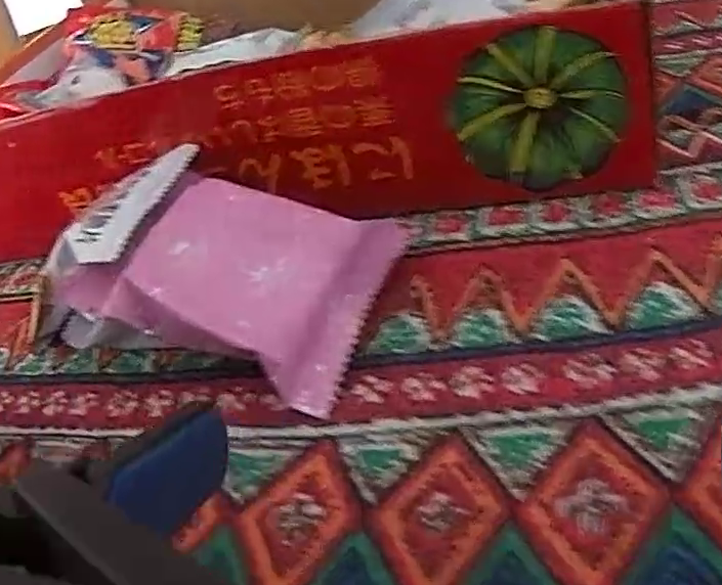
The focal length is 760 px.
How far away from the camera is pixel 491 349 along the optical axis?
0.21m

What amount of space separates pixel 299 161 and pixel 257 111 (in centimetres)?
2.3

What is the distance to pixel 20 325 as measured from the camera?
293 mm

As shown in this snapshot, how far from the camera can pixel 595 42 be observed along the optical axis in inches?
8.46

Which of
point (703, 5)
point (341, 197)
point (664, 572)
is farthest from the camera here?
point (703, 5)

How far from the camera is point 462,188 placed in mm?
261

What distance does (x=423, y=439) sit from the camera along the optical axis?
7.51 inches

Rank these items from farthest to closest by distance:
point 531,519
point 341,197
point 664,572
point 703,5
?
point 703,5, point 341,197, point 531,519, point 664,572

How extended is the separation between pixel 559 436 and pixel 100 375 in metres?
0.15

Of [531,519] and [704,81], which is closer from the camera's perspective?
[531,519]

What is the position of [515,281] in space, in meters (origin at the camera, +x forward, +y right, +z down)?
(0.229, 0.047, -0.003)

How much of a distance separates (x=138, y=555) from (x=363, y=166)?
205 mm

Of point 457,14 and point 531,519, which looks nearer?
point 531,519

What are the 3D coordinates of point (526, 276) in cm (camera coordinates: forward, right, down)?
(22.9, 5.0, -0.5)

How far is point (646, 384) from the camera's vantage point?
0.18 metres

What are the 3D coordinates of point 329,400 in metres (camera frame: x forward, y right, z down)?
(0.208, -0.009, 0.030)

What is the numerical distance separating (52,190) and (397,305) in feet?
0.53

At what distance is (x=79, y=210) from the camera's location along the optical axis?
306 millimetres

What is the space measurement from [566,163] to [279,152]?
0.328 feet

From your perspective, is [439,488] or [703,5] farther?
[703,5]

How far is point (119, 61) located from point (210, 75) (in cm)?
10.6

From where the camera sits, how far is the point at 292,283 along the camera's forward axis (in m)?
0.22

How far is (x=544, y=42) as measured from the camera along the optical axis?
0.22 meters
